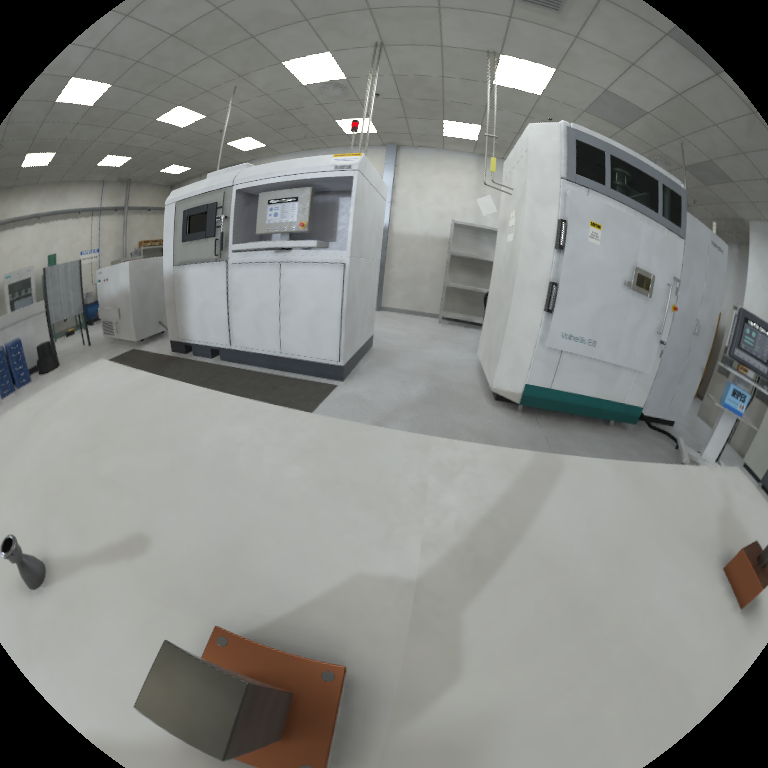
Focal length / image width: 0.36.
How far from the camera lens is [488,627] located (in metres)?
0.189

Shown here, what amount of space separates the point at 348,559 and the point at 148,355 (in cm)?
384.9

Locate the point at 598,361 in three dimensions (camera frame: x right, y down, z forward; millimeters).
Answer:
(1841, -193, 1899)

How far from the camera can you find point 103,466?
0.283 meters

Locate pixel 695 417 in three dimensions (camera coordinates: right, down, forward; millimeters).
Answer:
(5230, 562, 2531)

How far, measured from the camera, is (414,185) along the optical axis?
187.19 inches

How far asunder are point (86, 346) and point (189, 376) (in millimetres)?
3307

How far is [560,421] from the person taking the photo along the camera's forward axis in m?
2.190

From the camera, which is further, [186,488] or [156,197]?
[156,197]

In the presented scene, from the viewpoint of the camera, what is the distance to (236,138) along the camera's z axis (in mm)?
3524

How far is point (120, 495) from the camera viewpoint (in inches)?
9.94

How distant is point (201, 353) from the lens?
2.736 metres

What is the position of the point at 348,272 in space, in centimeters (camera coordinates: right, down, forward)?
(-28.4, -89.2, 210.2)

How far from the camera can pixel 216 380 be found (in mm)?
2272

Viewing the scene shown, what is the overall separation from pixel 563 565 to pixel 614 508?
180 mm

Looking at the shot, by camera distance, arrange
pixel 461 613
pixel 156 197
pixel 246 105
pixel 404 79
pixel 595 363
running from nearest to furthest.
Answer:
pixel 461 613 < pixel 595 363 < pixel 404 79 < pixel 246 105 < pixel 156 197

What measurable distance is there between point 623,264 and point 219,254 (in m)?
3.585

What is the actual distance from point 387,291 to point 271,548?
597.1 cm

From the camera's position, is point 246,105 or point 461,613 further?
point 246,105

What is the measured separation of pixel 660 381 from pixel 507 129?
4.350 m

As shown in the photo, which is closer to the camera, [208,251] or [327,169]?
[327,169]

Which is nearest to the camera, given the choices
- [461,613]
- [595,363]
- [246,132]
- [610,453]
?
[461,613]

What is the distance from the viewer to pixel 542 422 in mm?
2153
